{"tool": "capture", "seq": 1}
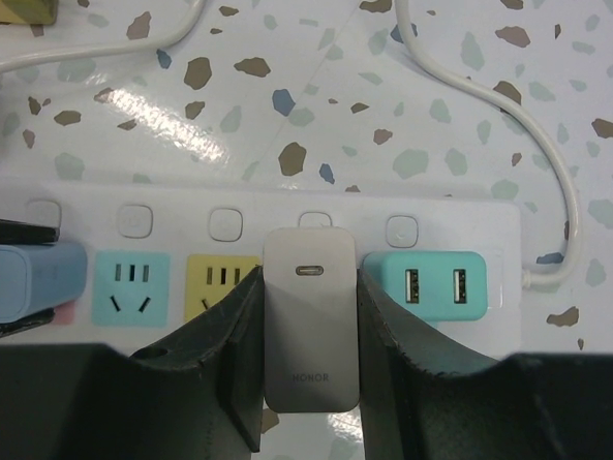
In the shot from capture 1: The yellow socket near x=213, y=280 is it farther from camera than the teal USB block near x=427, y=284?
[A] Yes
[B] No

A

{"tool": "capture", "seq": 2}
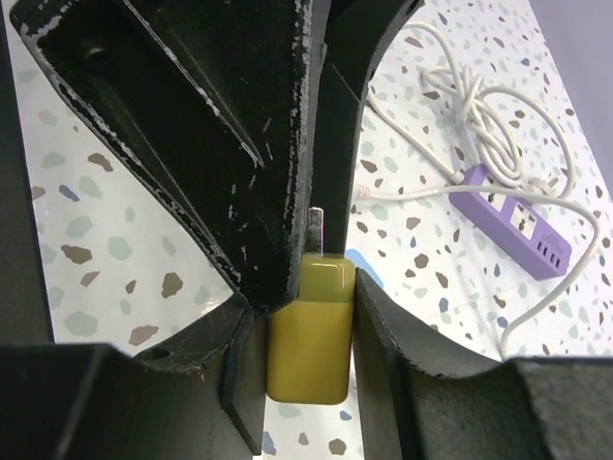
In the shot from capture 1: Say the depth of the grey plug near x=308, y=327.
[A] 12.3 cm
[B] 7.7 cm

A

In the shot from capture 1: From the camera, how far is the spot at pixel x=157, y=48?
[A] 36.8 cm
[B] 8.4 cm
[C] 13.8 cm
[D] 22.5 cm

D

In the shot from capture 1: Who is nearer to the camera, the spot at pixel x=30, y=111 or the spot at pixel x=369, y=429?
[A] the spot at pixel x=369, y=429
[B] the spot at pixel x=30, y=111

A

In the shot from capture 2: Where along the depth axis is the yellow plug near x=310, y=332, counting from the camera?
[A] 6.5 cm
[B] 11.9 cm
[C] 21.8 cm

B

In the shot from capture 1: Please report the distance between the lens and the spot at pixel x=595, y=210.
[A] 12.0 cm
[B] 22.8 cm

B

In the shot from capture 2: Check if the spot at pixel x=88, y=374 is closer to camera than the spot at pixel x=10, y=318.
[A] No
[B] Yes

B

